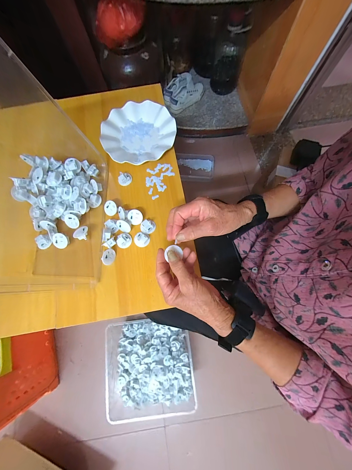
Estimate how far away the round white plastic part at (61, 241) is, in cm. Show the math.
Edge pixels: (52, 241), (69, 241)
Physical size ≈ 3.7 cm
Size in pixels = 69 - 52 = 17 px
Focal length ≈ 180 px
Distance from the camera = focal length * physical size / size in pixels = 180 * 3.7 / 17 = 39.2 cm
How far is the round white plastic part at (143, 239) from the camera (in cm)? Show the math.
Edge pixels: (133, 239), (150, 239)
Physical size ≈ 3.5 cm
Size in pixels = 150 - 133 = 17 px
Distance from the camera = focal length * physical size / size in pixels = 180 * 3.5 / 17 = 37.1 cm
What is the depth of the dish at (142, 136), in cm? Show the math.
Edge pixels: (100, 133), (176, 133)
Physical size ≈ 19.2 cm
Size in pixels = 176 - 100 = 76 px
Distance from the camera = focal length * physical size / size in pixels = 180 * 19.2 / 76 = 45.5 cm
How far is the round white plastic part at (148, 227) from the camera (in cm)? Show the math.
Edge pixels: (140, 226), (155, 226)
Physical size ≈ 3.4 cm
Size in pixels = 155 - 140 = 15 px
Distance from the camera = focal length * physical size / size in pixels = 180 * 3.4 / 15 = 40.8 cm
